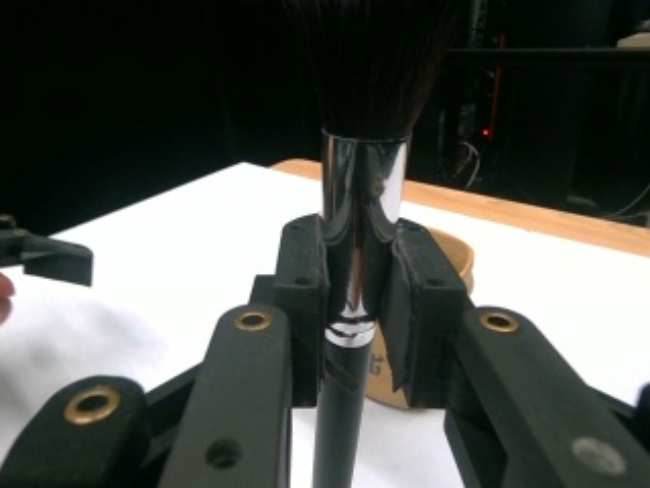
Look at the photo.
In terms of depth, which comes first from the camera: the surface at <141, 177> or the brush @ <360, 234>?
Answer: The brush @ <360, 234> is nearer the lens.
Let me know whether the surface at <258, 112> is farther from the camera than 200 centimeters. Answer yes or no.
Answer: no
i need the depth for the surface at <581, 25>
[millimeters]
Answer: Approximately 1375 millimeters.
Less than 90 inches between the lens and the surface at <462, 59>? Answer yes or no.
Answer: yes
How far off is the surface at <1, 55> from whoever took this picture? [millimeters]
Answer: I'd say 885 millimeters.
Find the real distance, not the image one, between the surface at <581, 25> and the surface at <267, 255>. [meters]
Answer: roughly 1.467 meters
